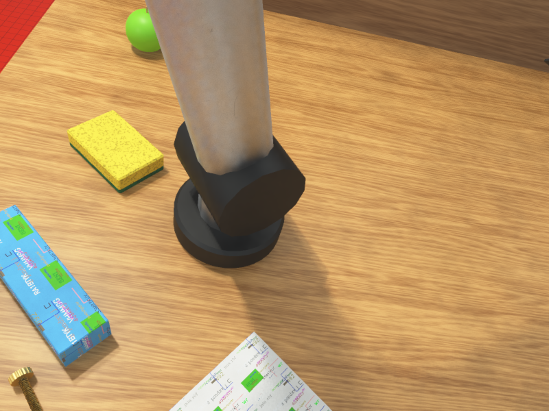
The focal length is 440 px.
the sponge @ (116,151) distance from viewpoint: 55.5 centimeters.
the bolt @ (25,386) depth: 38.8 centimeters.
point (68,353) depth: 40.2 centimeters.
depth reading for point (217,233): 49.9 centimeters.
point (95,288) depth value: 46.9 centimeters.
